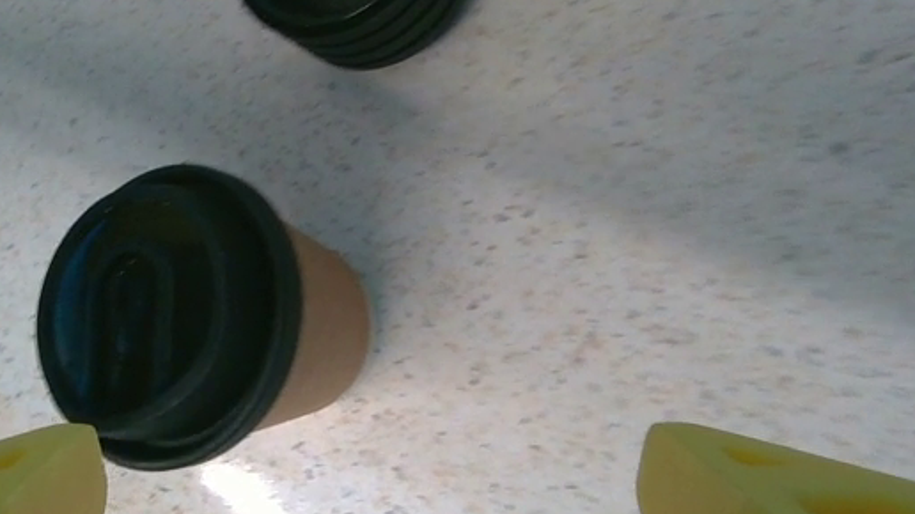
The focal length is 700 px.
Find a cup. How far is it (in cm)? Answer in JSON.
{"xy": [192, 311], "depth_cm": 18.5}
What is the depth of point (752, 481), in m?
0.07
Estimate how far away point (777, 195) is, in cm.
22.3
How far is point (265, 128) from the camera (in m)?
0.32
